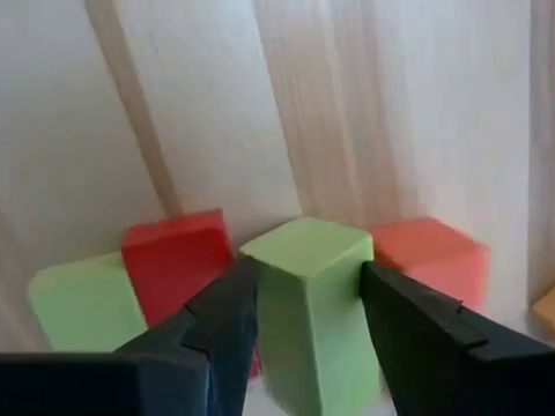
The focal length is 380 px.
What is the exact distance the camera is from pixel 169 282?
107 millimetres

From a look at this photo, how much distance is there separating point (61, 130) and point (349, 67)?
8.4 cm

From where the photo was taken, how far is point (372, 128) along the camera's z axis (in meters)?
0.117

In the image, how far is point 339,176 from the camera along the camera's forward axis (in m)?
0.121

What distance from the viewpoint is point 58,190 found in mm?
108

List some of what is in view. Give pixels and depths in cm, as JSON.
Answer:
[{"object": "green block", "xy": [306, 303], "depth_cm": 9.2}]

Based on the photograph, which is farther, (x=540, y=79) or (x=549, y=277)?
(x=549, y=277)

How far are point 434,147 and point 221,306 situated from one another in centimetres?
8.9

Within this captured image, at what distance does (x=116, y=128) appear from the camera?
105mm

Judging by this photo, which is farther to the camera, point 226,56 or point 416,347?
point 226,56

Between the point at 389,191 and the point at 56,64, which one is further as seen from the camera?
the point at 389,191

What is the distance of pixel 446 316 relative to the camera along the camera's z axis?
6.9cm

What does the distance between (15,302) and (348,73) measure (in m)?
0.127

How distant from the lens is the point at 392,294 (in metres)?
0.081

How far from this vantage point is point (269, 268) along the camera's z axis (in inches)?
3.85

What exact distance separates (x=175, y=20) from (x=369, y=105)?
61 millimetres

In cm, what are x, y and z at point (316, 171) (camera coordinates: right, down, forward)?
(1.2, -1.2, 11.9)

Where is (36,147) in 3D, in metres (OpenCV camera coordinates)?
(-0.068, -0.017, 0.103)
